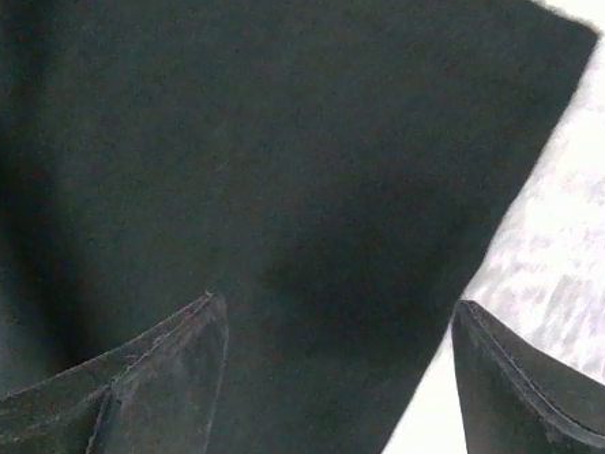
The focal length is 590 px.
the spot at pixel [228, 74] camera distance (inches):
6.4
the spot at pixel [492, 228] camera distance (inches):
6.4
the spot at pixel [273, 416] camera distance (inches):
7.2
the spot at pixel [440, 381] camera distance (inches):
6.9
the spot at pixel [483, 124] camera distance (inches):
6.2
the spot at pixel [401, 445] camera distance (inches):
7.1
